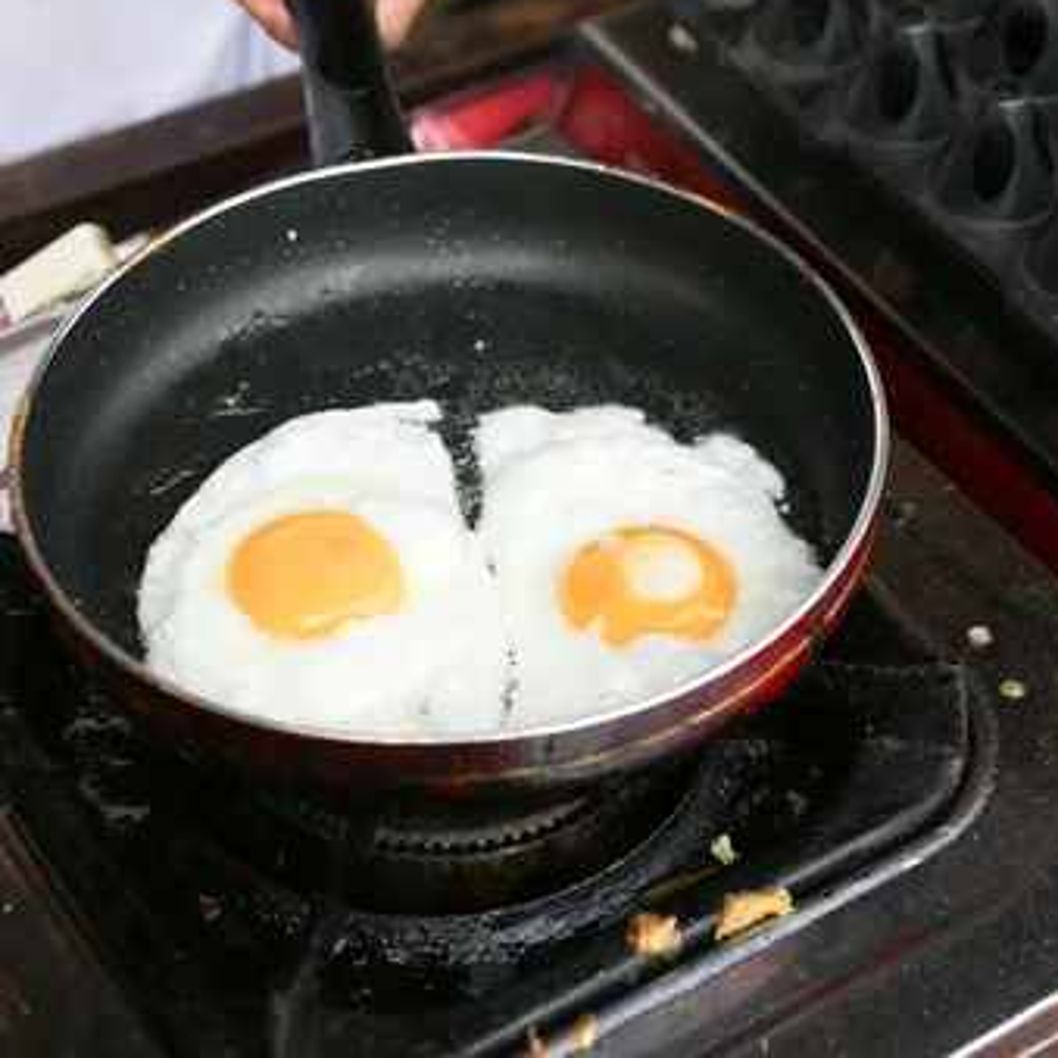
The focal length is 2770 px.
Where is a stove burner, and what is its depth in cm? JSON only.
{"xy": [438, 844], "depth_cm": 71.5}
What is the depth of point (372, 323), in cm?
83.7
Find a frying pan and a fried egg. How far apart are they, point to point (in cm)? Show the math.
Frying pan: pixel (460, 344), depth ≈ 83.2 cm
Fried egg: pixel (332, 585), depth ≈ 73.3 cm
Difference in the image plane ≈ 7.3 cm
Depth difference = 83.2 − 73.3 = 9.9 cm
Straight-line distance = √(difference in the image plane² + depth difference²) = √(7.3² + 9.9²) = 12.3 cm
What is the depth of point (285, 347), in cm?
83.0
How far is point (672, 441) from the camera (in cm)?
79.1
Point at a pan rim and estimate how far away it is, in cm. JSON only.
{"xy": [472, 738], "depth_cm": 63.6}
